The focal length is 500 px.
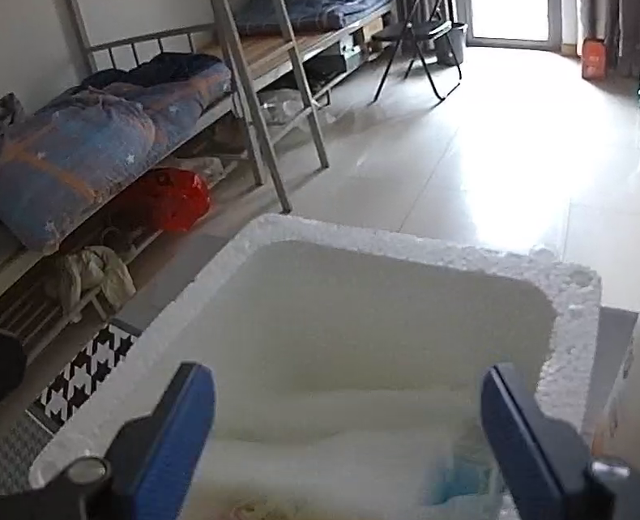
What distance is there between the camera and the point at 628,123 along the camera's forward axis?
2145 millimetres

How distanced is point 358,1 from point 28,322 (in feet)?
8.471

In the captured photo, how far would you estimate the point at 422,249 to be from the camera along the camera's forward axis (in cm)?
21.3

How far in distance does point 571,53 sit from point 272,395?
3665mm

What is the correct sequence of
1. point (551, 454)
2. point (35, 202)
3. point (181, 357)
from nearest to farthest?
point (551, 454) → point (181, 357) → point (35, 202)

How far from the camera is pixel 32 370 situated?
1.420 metres

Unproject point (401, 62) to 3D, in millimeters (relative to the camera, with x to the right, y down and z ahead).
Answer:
(558, -1373, 3241)

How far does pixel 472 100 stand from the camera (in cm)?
258.8

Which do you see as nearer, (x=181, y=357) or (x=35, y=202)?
(x=181, y=357)

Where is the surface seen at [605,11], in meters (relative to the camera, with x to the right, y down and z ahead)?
(1.838, -1.609, 2.542)

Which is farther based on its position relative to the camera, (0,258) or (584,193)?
(584,193)

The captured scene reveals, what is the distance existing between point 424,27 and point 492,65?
25.53 inches

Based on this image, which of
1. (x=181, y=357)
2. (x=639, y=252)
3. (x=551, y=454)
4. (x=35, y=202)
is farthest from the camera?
(x=639, y=252)

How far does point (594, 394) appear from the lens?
1.000ft

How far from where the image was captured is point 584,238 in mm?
1562

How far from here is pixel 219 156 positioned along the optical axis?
225.6 centimetres

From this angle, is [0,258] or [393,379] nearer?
[393,379]

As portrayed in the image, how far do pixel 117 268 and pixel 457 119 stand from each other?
1785 mm

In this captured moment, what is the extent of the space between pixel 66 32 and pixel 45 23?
0.135m

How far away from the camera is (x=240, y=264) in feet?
0.758

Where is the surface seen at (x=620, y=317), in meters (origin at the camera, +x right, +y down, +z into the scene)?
(0.243, 0.049, 0.351)

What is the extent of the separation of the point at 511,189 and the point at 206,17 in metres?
2.302

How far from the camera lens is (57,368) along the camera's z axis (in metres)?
1.412
